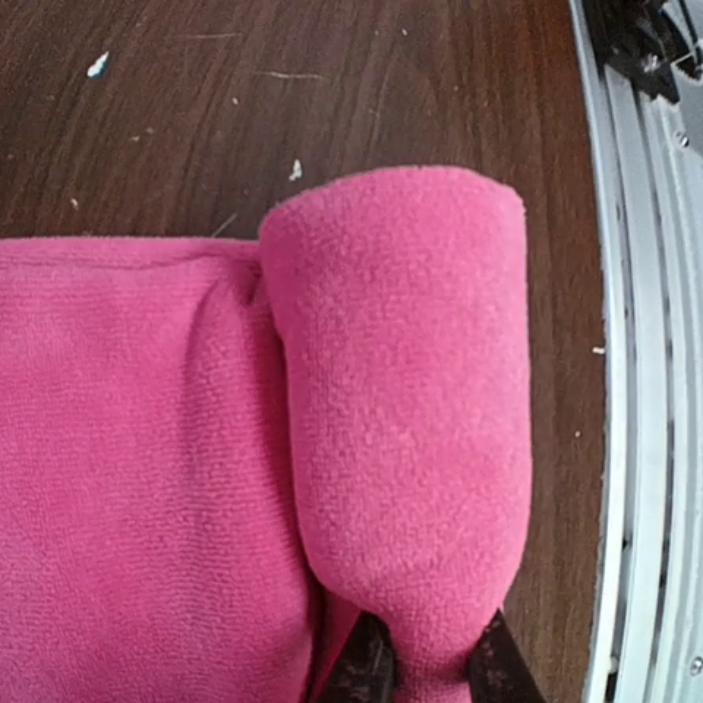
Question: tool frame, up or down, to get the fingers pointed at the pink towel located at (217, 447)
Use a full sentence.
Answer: For pointing at the pink towel located at (217, 447), the required vertical shift in the gripper's frame is up.

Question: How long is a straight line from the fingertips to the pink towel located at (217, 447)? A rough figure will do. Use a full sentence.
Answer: From the end effector fingertips to the pink towel it is 6 cm.

